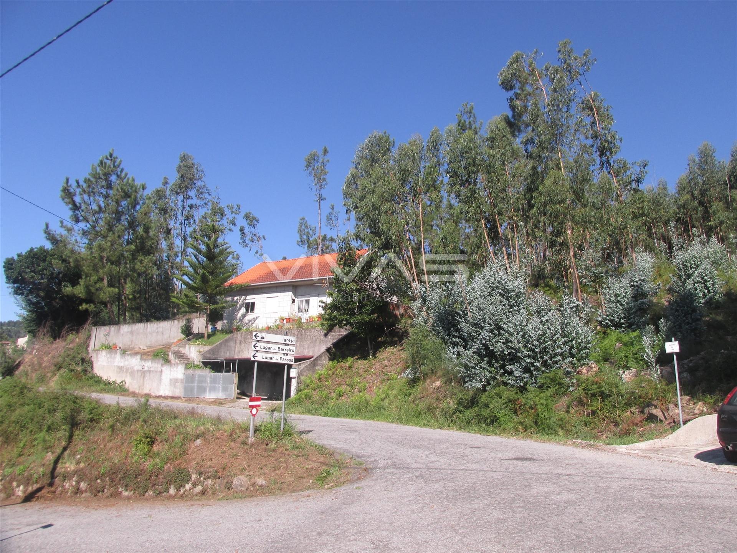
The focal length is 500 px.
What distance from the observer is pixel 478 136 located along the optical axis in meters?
29.1

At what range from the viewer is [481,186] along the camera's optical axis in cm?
2020

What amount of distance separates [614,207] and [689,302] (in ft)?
20.7

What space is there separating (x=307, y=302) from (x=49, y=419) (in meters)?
21.6

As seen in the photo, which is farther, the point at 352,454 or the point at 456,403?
the point at 456,403

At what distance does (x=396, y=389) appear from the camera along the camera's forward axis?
875 inches

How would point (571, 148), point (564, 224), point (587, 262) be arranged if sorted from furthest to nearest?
point (571, 148), point (587, 262), point (564, 224)

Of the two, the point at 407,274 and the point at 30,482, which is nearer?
the point at 30,482

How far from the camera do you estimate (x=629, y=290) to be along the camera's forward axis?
1936cm

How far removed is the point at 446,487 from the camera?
8000mm

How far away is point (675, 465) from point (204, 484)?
28.7 ft

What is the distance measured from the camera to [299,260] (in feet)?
136

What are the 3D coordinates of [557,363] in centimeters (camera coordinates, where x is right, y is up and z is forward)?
(603, -279, 1608)

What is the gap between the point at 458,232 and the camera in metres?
20.7

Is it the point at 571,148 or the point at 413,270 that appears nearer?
the point at 413,270

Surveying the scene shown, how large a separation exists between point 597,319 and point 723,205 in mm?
16466

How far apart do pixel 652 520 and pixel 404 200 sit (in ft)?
57.7

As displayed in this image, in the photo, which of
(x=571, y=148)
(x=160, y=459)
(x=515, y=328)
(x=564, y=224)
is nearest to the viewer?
(x=160, y=459)

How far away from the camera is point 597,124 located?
92.7 feet

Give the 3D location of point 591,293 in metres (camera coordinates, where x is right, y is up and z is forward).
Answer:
(10.91, -0.85, 24.58)

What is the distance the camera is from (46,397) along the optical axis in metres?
15.9

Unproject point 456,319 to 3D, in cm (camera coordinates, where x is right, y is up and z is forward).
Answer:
(355, -173, 2019)

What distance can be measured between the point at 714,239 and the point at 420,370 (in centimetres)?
1559
